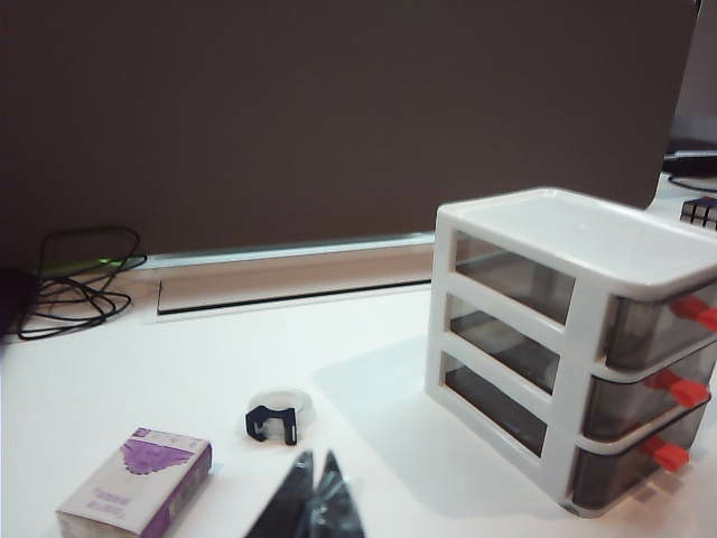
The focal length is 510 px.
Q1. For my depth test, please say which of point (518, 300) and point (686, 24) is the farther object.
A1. point (686, 24)

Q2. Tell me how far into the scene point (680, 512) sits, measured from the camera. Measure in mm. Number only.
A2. 313

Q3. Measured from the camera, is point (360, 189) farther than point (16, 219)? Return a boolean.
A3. True

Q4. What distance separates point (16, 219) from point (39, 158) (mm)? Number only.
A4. 76

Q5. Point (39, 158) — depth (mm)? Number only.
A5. 552

